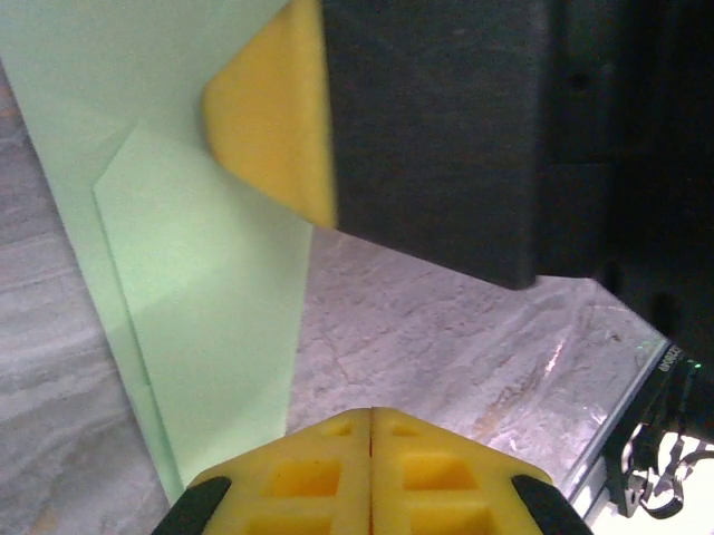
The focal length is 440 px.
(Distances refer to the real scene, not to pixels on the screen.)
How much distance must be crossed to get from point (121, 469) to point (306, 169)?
0.254 ft

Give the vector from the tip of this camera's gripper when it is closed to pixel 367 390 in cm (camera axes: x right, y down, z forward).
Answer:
(0.0, 0.3, 4.2)

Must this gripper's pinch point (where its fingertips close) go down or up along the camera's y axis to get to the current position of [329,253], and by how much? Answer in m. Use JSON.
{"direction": "up", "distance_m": 0.039}

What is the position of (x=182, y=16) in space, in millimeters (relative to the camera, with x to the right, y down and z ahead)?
(-37, -51, 88)

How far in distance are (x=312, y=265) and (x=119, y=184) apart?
49 millimetres

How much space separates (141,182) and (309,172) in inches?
1.62

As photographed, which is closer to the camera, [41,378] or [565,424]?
[41,378]

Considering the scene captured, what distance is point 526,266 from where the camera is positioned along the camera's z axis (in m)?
0.069

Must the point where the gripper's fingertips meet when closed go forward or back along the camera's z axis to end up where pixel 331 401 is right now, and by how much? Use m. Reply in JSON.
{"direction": "forward", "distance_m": 0.034}

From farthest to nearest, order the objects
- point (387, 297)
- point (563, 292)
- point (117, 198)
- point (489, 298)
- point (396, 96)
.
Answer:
point (563, 292) > point (489, 298) > point (387, 297) > point (117, 198) > point (396, 96)

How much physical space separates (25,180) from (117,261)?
0.021 metres

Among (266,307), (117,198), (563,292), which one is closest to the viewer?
(117,198)

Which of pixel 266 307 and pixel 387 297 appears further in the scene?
pixel 387 297

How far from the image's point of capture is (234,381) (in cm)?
10.7

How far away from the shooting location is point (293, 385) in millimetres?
118

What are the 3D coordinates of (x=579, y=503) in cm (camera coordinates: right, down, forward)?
(12.7, 13.8, 25.3)

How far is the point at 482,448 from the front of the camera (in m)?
0.071

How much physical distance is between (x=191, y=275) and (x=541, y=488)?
7.8 cm

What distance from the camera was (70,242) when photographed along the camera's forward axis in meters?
0.082

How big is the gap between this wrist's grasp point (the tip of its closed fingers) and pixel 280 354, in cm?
3.4

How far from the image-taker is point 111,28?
81 millimetres

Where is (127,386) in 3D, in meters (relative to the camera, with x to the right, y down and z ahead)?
(-0.050, 0.025, 0.092)

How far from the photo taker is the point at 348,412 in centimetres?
8.6

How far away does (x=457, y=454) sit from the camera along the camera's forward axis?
0.228ft

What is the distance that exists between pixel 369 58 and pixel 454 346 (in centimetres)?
11.7

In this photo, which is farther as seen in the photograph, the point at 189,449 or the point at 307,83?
the point at 189,449

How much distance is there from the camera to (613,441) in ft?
0.869
